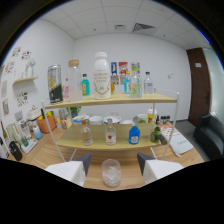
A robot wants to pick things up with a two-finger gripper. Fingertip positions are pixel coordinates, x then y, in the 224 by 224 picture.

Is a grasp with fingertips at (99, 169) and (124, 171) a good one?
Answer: Yes

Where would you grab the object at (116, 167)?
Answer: [[99, 171], [123, 169]]

